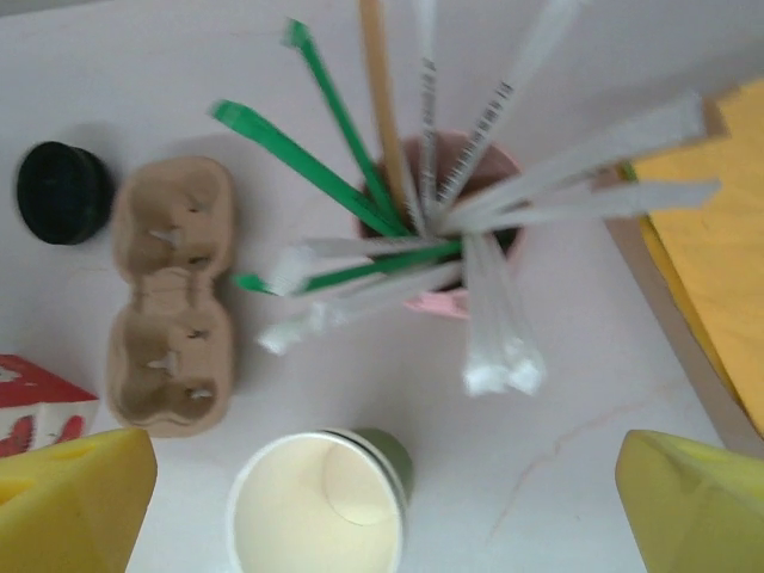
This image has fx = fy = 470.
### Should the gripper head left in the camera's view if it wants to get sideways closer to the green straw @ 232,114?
yes

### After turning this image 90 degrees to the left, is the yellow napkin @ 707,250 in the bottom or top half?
top

